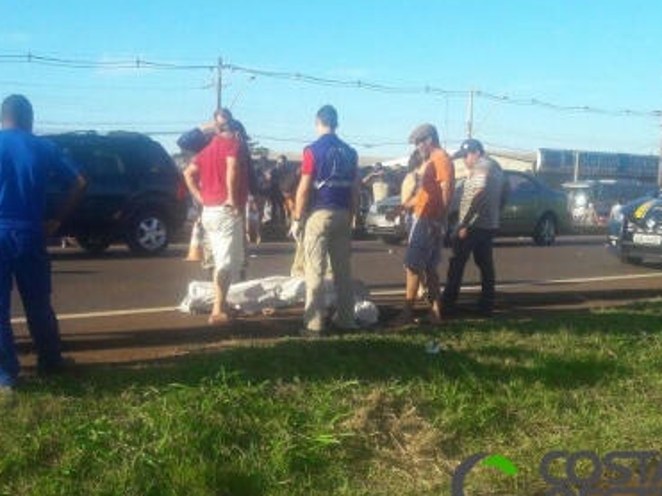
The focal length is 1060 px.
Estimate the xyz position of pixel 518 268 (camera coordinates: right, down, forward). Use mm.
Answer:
(2646, 290, 15079)

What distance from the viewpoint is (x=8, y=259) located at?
5930mm

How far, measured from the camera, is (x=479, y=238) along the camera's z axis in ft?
30.9

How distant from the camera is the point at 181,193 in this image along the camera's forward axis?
15.9 m

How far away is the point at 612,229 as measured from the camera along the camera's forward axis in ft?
53.2

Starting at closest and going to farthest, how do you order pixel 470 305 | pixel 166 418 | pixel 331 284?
pixel 166 418 → pixel 331 284 → pixel 470 305

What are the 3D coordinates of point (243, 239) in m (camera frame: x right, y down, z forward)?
(-0.69, -0.06, 8.37)

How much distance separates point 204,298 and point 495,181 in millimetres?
2740

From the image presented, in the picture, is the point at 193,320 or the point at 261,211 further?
the point at 261,211

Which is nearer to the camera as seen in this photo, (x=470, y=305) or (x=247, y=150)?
(x=247, y=150)

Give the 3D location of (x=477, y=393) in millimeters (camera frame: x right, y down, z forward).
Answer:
(975, 969, 7103)

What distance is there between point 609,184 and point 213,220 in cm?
3380

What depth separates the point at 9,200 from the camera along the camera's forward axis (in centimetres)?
588

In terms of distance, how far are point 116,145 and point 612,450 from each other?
10.8 m

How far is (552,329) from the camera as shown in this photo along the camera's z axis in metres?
9.03

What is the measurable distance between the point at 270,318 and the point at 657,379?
3.09 metres

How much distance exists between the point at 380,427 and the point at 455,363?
4.36 feet

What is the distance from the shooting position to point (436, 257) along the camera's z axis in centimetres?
889

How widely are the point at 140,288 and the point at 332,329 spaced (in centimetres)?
366

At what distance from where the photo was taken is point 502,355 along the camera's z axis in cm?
791

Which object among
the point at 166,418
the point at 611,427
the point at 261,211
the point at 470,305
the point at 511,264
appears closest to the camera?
the point at 166,418

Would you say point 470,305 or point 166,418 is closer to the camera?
point 166,418

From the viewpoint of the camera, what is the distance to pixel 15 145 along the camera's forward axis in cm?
594
